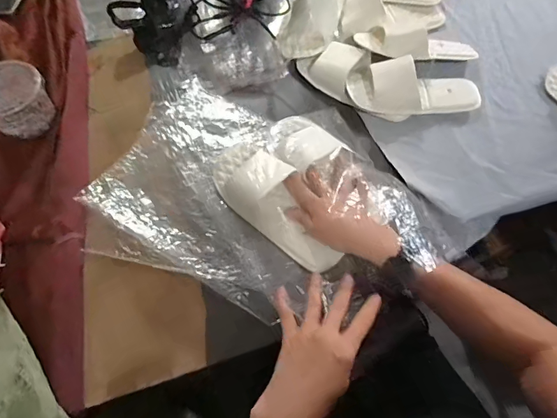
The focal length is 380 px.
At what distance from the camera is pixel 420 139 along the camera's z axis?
632 millimetres

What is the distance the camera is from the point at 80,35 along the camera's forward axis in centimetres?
71.9

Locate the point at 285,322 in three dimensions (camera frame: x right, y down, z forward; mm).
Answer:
(8, 137, 453)

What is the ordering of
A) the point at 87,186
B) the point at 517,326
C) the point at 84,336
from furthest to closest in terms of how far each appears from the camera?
the point at 87,186 > the point at 84,336 > the point at 517,326

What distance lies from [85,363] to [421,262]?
1.427 feet

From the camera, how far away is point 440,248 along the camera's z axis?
1.581 ft

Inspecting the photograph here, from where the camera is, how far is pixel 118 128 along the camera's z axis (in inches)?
25.48

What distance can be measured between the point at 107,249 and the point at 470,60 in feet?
2.254

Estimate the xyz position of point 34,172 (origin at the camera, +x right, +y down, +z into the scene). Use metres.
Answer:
(-0.383, -0.057, 0.588)

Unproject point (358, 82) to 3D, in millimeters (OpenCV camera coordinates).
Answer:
(141, -223, 660)

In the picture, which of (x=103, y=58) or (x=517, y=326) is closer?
(x=517, y=326)

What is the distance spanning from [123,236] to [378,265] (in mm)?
357

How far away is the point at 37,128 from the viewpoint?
0.615 m

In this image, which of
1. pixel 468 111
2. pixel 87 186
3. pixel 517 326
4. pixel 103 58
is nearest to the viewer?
pixel 517 326

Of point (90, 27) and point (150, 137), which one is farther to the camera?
point (90, 27)

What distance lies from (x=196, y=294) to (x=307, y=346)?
186 millimetres

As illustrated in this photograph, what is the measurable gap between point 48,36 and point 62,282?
49.5 cm

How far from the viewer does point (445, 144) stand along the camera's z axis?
0.626m

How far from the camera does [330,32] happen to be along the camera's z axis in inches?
27.21

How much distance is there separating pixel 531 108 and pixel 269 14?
0.517 m

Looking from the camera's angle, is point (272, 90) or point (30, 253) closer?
point (30, 253)

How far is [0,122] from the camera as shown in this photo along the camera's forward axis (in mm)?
584

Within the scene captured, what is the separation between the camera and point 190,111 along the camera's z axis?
64.7cm
